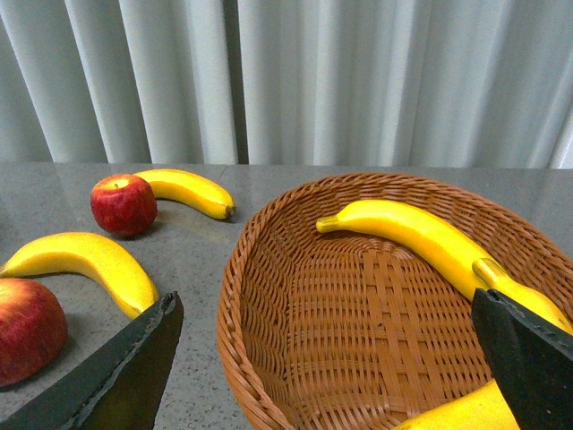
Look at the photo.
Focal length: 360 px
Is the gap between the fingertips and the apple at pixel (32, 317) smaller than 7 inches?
No.
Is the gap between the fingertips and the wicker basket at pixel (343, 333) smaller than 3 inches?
No.
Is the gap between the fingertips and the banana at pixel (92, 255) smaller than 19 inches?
Yes.
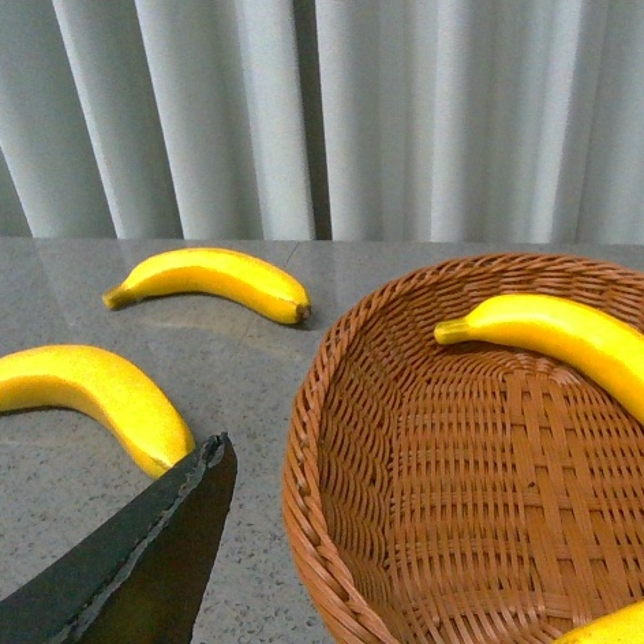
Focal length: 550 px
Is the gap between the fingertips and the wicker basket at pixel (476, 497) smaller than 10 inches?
Yes.
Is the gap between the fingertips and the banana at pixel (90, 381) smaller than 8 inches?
No.
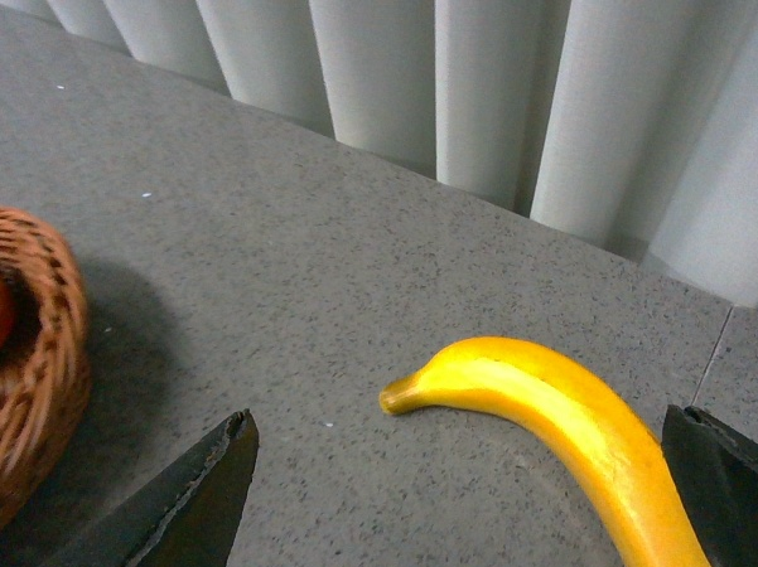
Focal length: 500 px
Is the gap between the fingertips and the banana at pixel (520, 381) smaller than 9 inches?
Yes.
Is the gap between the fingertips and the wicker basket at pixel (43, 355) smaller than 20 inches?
Yes.
